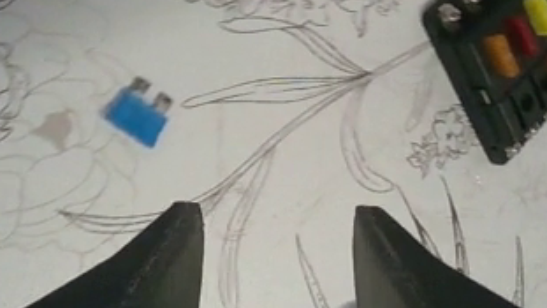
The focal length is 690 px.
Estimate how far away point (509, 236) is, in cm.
34.0
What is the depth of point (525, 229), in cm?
34.5
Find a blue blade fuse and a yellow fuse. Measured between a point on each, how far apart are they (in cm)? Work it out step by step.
Blue blade fuse: pixel (129, 113), depth ≈ 23.5 cm
Yellow fuse: pixel (539, 9), depth ≈ 29.7 cm
Difference across the image ≈ 17.0 cm
Depth difference = 29.7 − 23.5 = 6.2 cm
Straight-line distance = √(difference across the image² + depth difference²) = √(17.0² + 6.2²) = 18.1 cm
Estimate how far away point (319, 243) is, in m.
0.283
